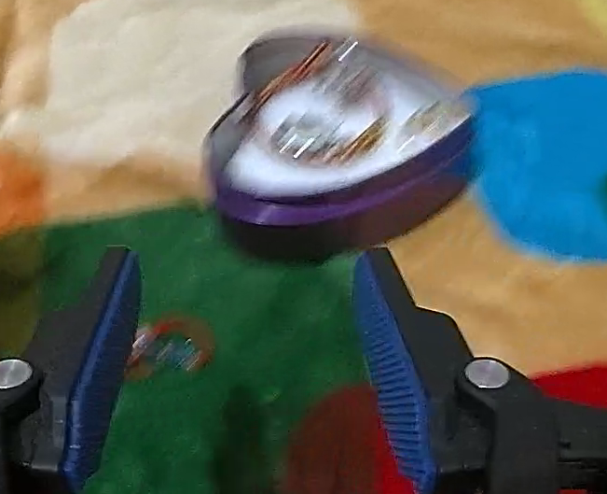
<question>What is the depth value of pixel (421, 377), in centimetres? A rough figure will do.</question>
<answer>roughly 9 cm</answer>
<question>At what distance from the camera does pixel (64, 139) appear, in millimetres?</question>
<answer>roughly 242 mm</answer>
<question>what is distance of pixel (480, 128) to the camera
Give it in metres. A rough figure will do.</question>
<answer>roughly 0.23 m</answer>
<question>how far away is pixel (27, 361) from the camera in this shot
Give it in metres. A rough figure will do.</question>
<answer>roughly 0.08 m</answer>
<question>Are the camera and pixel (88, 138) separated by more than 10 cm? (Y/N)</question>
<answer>Y</answer>
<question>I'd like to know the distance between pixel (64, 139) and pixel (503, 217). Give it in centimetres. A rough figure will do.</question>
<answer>roughly 19 cm</answer>
